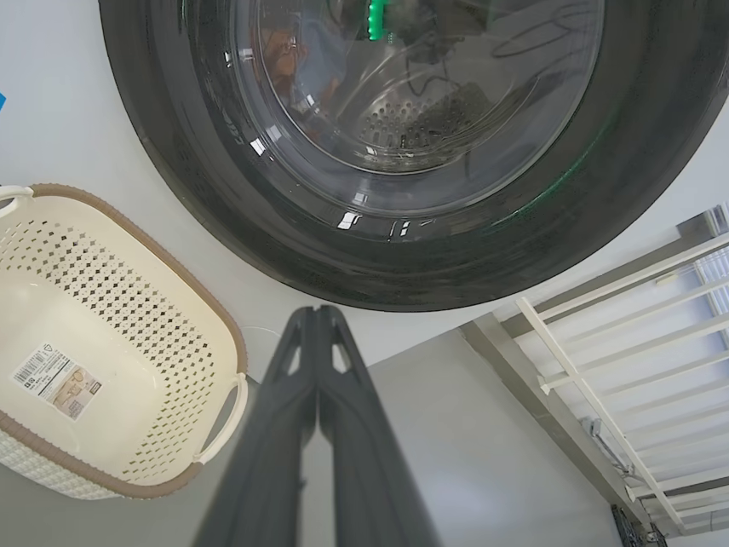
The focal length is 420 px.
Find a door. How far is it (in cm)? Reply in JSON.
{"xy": [185, 162], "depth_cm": 36.9}
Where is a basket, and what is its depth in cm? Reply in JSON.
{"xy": [125, 288], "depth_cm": 48.1}
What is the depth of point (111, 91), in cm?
37.7
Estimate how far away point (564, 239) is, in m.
0.351
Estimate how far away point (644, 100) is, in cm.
28.9
